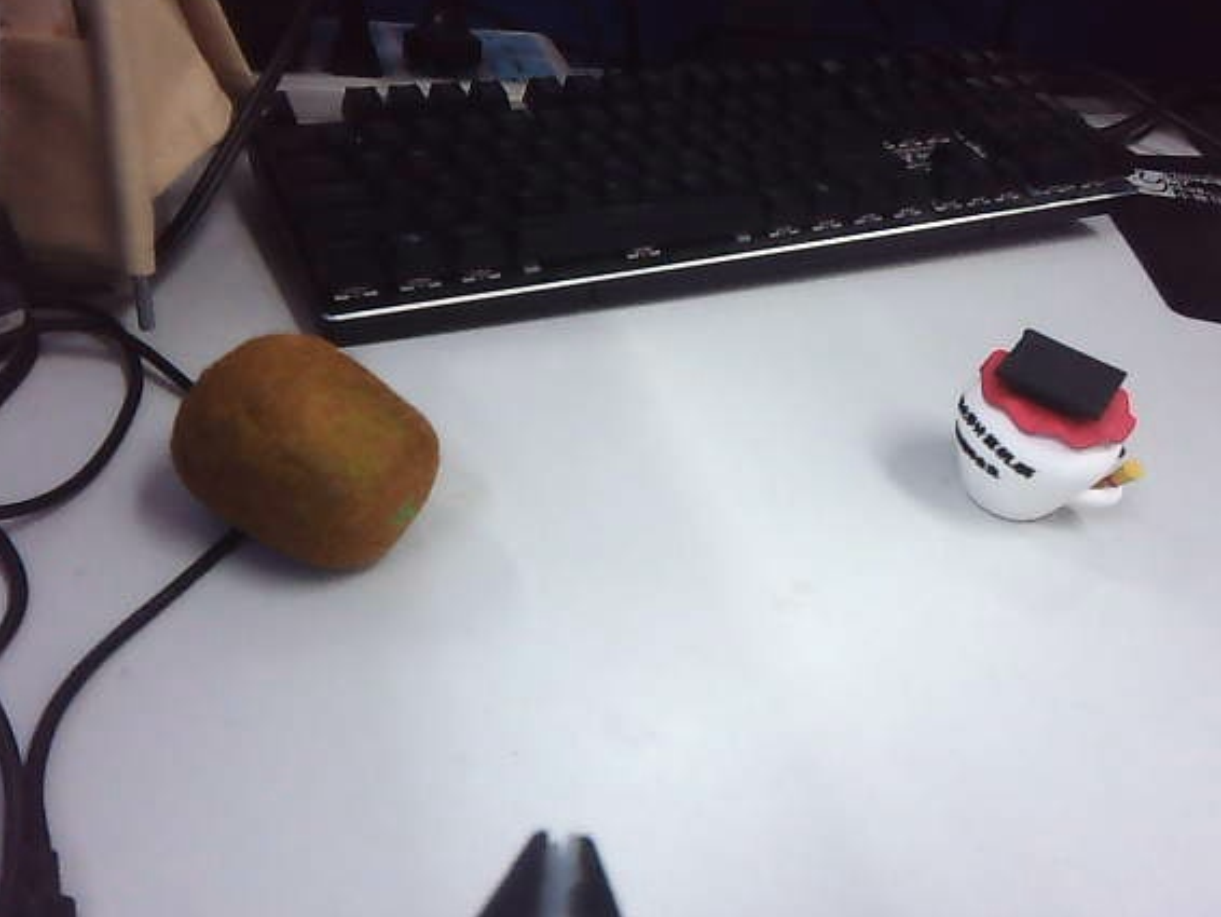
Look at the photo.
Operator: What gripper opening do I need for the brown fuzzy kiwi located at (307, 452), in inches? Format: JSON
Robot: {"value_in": 2.6}
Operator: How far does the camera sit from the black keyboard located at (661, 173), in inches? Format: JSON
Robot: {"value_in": 16.6}
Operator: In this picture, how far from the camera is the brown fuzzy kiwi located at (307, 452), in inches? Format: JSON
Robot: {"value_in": 9.9}
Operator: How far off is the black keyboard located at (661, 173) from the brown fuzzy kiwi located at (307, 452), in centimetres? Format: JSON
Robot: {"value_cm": 22.7}
